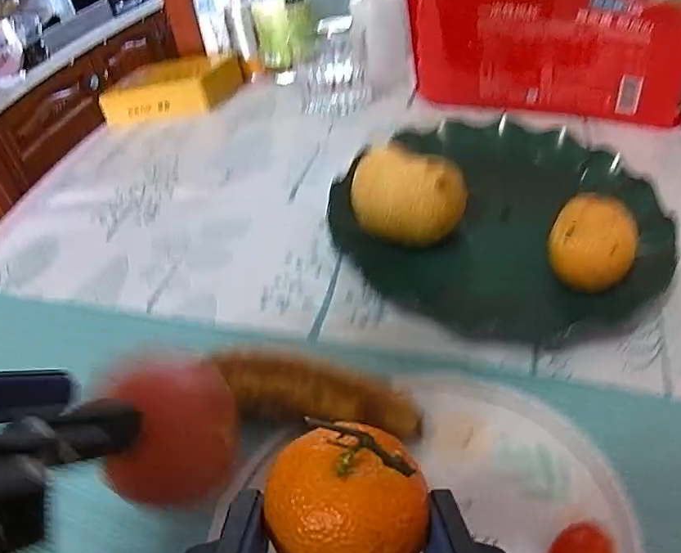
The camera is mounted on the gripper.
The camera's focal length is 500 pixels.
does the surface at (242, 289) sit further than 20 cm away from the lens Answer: Yes
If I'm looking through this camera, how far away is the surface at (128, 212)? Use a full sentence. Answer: Seen from the camera, the surface at (128, 212) lies at a depth of 44.1 cm.
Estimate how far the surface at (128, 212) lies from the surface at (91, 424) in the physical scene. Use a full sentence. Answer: Taking depth into account, the surface at (91, 424) and the surface at (128, 212) are 35.1 cm apart.
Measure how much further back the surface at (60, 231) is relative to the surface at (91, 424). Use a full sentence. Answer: Along the optical axis, the surface at (60, 231) is offset behind the surface at (91, 424) by 31.7 cm.
